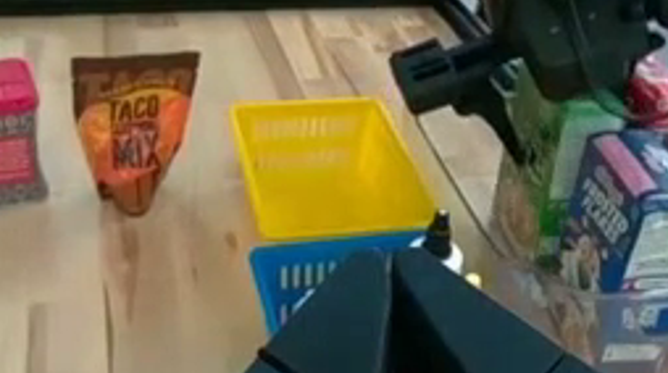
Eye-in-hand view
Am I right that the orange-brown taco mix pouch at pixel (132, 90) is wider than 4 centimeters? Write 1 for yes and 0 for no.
1
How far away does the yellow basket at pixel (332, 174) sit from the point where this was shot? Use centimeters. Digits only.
63.1
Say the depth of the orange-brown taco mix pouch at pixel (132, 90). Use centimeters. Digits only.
54.6
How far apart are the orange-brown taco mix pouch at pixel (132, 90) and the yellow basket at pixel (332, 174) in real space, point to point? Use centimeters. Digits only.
16.3
